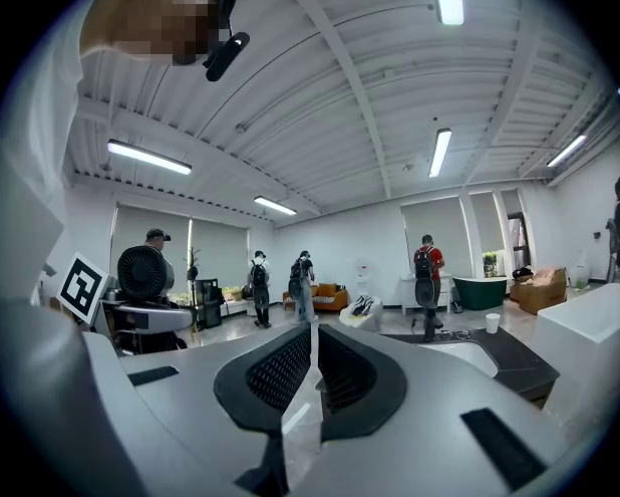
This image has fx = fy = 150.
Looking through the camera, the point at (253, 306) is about 3.5 m away.
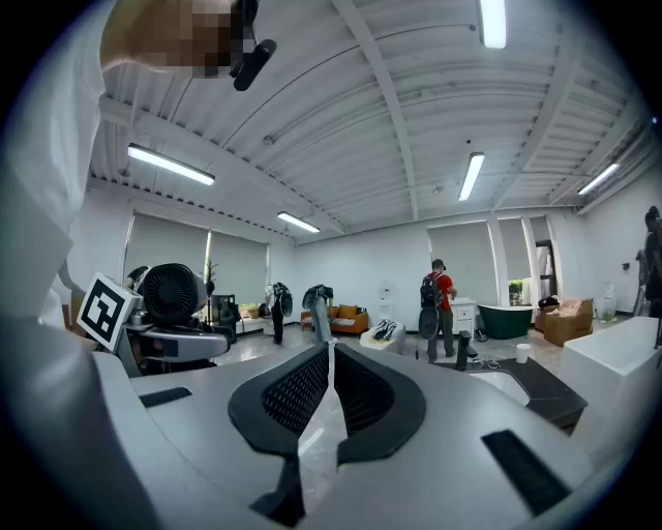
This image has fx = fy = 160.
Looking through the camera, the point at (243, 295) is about 3.6 m away.
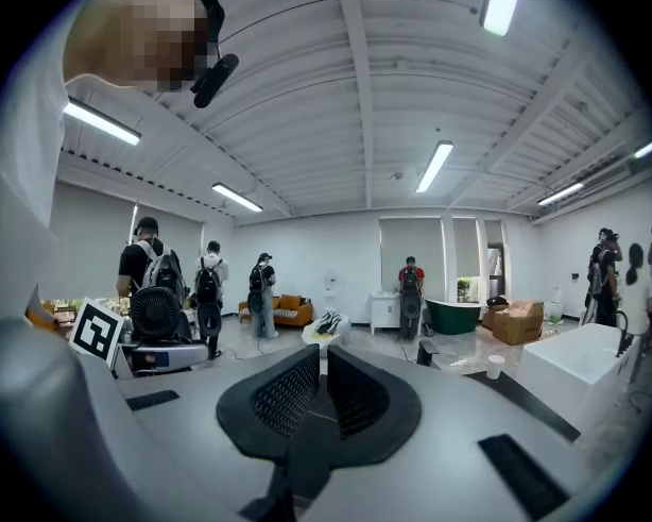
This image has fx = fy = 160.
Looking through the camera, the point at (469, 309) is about 2.3 m away.
